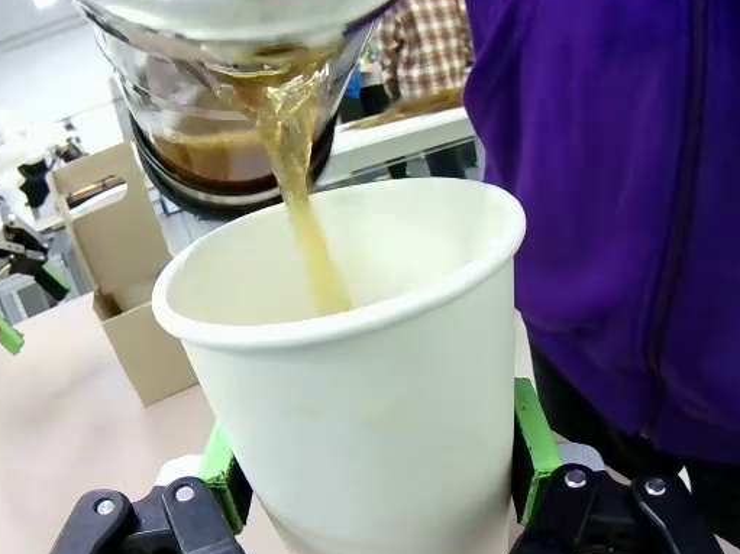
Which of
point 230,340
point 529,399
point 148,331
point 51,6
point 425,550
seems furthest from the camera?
point 51,6

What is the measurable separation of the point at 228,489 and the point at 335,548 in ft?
0.087

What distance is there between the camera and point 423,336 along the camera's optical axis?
81 millimetres

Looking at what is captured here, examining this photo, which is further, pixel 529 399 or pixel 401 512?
pixel 529 399

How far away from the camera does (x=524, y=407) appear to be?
0.408 feet

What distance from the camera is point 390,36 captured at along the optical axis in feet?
7.672

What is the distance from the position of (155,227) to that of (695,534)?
50.1cm

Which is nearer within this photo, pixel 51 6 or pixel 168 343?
pixel 168 343

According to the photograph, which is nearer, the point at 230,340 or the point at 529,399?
the point at 230,340

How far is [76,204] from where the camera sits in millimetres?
441

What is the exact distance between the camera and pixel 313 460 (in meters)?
0.091

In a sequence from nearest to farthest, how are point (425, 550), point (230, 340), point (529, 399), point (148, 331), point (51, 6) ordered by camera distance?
point (230, 340)
point (425, 550)
point (529, 399)
point (148, 331)
point (51, 6)

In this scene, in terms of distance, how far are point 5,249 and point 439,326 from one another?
19.47 inches

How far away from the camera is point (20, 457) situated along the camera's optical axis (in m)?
0.392

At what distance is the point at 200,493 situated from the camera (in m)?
0.095

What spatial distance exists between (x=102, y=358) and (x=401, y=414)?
1.878 feet

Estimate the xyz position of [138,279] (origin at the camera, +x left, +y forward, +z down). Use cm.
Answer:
(22.7, 48.6, 0.3)

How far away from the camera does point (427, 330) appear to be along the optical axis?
81mm

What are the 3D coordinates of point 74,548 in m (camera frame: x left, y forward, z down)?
(0.054, 0.077, 0.050)

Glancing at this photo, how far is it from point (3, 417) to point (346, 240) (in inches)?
20.84

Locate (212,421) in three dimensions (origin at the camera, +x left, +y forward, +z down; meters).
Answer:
(0.126, 0.403, 0.117)

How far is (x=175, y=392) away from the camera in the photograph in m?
0.452

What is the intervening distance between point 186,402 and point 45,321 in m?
0.463
